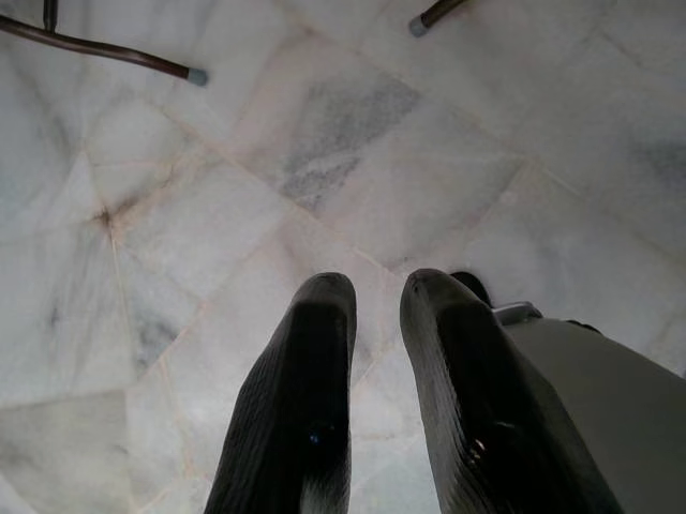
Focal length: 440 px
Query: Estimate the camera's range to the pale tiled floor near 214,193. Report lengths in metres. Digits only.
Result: 0.752
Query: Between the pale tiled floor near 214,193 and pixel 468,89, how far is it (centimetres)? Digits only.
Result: 44.6
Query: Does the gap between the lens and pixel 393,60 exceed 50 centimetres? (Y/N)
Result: Y
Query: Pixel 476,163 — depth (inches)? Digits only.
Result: 25.5
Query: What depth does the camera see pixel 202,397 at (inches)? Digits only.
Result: 29.1
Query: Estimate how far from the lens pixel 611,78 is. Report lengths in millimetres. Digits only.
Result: 616
